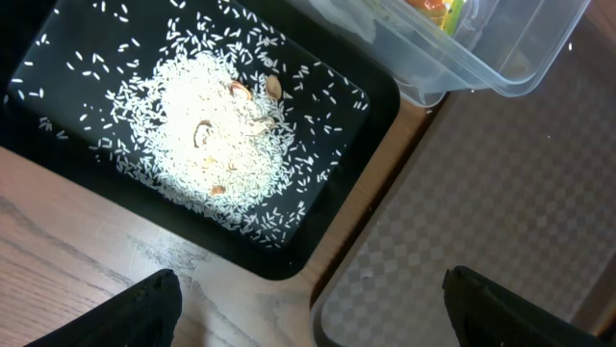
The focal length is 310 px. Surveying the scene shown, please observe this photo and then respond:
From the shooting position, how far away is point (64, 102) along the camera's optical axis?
23.7cm

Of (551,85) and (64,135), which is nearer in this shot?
(64,135)

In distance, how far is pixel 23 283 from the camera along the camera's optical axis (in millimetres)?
249

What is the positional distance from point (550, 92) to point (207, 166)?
34.3 centimetres

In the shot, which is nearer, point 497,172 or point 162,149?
point 162,149

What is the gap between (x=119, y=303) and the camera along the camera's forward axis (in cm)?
7.0

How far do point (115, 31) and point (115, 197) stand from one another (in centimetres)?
12.7

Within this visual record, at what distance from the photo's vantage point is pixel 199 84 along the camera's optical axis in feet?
0.827

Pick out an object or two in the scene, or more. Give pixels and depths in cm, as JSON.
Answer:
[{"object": "black tray", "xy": [88, 40], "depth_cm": 23.5}]

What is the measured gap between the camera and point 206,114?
0.838ft

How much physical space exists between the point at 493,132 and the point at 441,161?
63 millimetres

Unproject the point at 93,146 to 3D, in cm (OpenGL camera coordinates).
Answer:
(-17.0, 2.2, -24.4)

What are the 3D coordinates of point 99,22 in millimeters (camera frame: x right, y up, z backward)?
(-160, 115, -235)

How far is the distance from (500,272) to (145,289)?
0.357m

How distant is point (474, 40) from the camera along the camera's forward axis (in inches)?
11.16

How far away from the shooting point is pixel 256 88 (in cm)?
26.1

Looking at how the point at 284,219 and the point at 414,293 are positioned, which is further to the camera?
the point at 414,293

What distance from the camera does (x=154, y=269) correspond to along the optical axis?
266 mm
